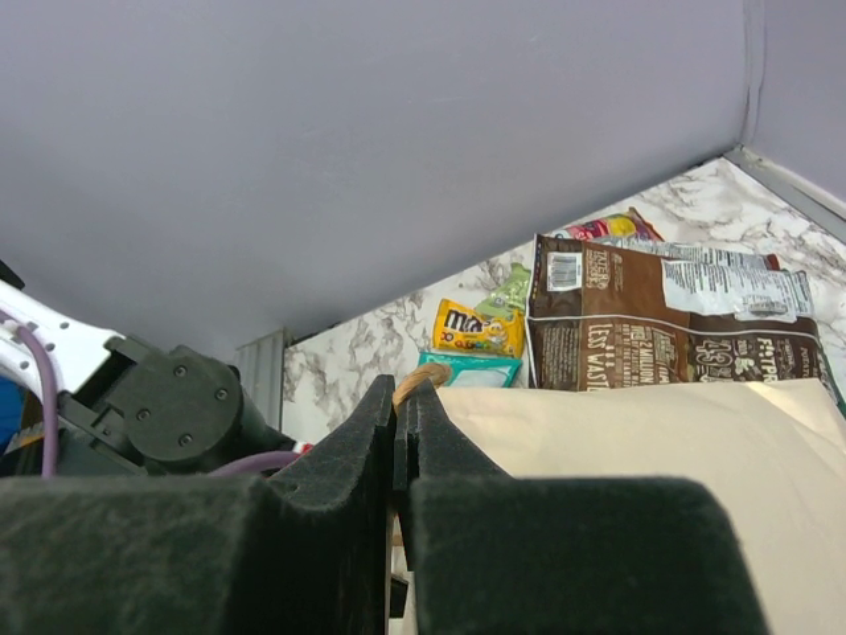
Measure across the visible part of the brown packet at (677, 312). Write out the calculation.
True size ~ 24.4 cm
Opposite edges: (528, 312), (810, 312)
Apparent size = 810 - 528 = 282 px
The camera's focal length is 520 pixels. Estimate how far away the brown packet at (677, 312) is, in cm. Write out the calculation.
Depth = focal length * true size / apparent size = 520 * 24.4 / 282 = 45.0 cm
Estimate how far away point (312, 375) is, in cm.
75.5
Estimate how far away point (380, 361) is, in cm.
71.6
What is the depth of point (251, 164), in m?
0.648
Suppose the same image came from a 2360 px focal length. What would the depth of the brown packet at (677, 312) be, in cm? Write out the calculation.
Depth = focal length * true size / apparent size = 2360 * 24.4 / 282 = 204.2 cm
